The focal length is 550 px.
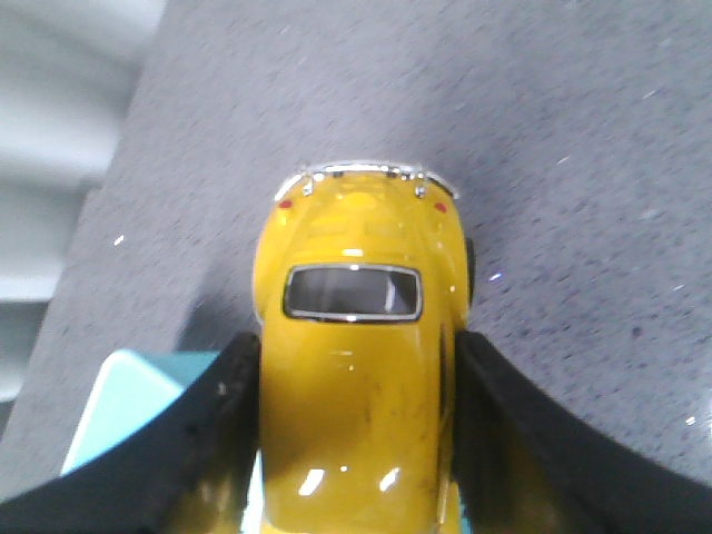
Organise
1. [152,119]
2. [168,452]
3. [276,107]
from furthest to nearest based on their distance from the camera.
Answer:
[152,119] > [276,107] > [168,452]

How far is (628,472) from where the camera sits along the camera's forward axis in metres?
0.064

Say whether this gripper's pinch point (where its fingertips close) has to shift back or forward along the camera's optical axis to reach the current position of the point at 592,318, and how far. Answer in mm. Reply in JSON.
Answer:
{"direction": "forward", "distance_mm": 156}

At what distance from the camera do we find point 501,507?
0.251 feet

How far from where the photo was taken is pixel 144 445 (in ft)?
0.229

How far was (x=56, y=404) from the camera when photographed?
41.8cm

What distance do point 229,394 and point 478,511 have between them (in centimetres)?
4.3

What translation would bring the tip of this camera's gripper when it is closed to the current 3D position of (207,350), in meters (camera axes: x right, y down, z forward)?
(-0.098, 0.037, 0.248)

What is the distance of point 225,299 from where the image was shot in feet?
1.191

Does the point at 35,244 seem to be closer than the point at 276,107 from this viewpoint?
No

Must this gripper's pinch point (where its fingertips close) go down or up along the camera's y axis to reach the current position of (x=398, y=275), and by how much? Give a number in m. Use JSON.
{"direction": "up", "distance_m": 0.028}

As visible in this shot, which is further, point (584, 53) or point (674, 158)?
point (584, 53)

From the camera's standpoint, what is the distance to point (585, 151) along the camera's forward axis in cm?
28.0

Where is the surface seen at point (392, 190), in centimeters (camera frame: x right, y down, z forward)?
(0.7, -1.1, 11.1)

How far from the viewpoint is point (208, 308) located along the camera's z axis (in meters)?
0.368

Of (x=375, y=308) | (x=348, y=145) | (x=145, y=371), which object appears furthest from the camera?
(x=348, y=145)

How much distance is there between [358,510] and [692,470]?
0.740 ft

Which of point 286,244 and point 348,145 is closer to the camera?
point 286,244

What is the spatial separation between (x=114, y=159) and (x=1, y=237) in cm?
9.7

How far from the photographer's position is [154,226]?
39.3cm

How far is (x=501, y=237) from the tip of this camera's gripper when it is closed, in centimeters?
19.7

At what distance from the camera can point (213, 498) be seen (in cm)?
6.6

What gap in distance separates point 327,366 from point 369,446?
0.050 ft

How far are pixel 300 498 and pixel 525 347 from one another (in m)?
0.214

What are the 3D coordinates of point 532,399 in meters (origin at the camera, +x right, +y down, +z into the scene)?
(0.027, 0.024, 0.085)

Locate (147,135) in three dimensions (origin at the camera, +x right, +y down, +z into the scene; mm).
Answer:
(-153, -80, 403)
